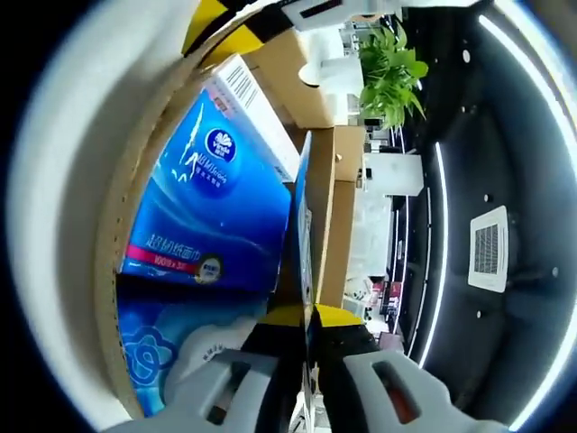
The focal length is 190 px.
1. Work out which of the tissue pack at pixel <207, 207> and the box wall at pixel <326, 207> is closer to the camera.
tissue pack
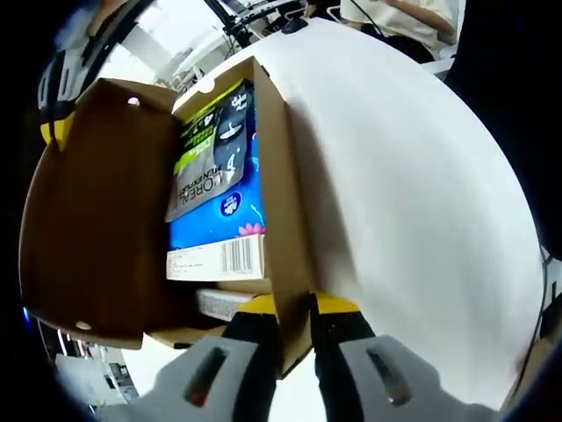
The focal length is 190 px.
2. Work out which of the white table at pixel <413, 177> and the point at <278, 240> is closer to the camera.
point at <278, 240>
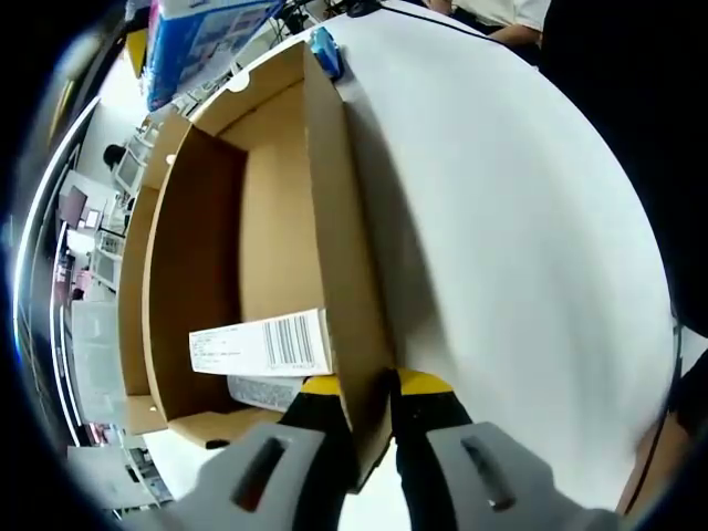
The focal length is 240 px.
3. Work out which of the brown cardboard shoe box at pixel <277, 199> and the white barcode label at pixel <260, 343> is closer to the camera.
white barcode label
